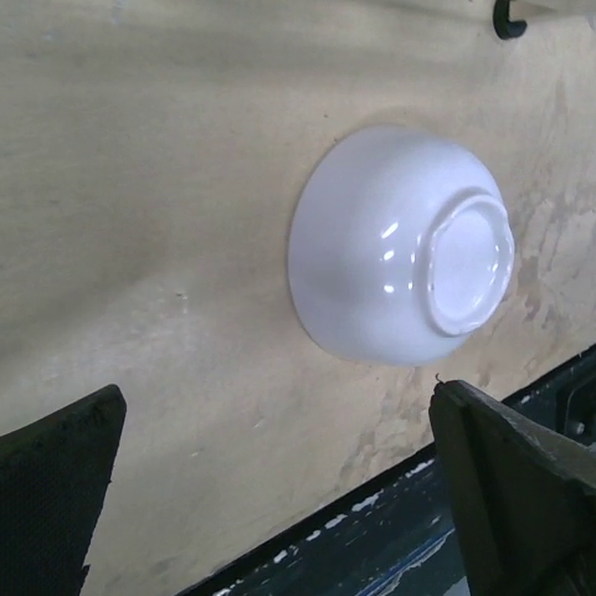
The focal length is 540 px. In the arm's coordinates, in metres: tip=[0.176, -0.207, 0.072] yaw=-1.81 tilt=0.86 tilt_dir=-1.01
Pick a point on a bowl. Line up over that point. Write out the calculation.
Bowl: pixel (400, 239)
Where the gripper would land: (180, 335)
Offset right in the picture ≈ 0.069 m
Offset up in the picture ≈ 0.035 m
Picture right, in the arm's axes = (cos(yaw), sin(yaw)) = (cos(-1.81), sin(-1.81)) = (-0.237, -0.972)
Picture up, in the arm's axes = (-sin(yaw), cos(yaw)) = (0.972, -0.237)
Move = offset right * picture right + offset up * picture up = 0.069 * (-0.237, -0.972) + 0.035 * (0.972, -0.237) = (0.018, -0.075) m
Target = tip + move = (0.176, -0.207) + (0.018, -0.075) = (0.194, -0.282) m
Length of the move = sqrt(0.018^2 + (-0.075)^2) = 0.077 m
Lined up before the move (within 0.02 m)? 0.077 >= 0.02, so no
